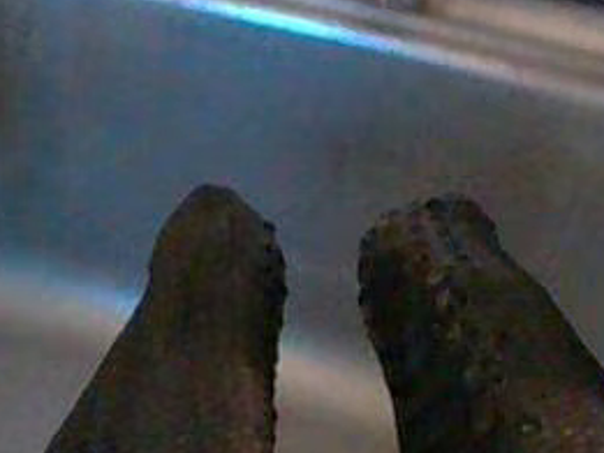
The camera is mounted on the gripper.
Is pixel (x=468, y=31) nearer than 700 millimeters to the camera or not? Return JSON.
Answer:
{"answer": true}
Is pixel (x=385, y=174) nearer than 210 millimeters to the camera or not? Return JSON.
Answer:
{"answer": false}
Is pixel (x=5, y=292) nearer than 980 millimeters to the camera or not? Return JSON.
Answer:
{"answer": true}
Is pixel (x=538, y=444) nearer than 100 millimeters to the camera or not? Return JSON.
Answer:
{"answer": true}
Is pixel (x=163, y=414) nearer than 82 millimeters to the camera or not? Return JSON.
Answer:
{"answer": true}
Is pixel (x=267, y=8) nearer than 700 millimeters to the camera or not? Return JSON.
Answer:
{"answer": true}
